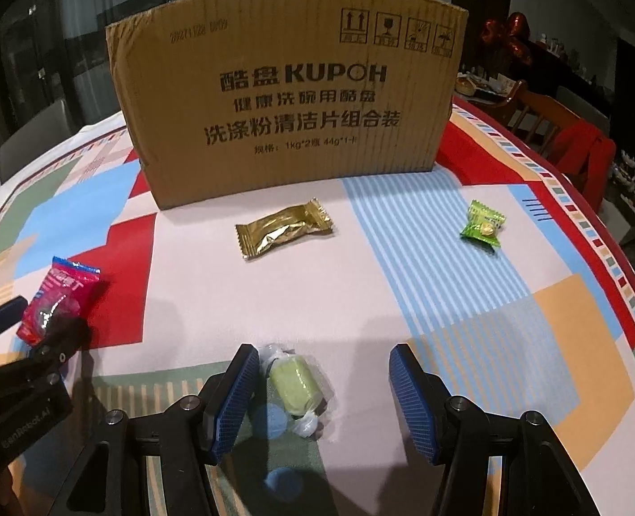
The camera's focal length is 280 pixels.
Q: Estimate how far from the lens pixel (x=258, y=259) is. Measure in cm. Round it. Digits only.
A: 16
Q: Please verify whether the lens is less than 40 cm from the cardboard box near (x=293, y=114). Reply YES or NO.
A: YES
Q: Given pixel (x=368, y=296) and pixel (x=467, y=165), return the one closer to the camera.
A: pixel (x=368, y=296)
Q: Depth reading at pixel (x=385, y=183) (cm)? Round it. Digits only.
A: 21
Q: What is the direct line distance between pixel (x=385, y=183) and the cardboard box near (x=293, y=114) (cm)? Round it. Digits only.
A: 9
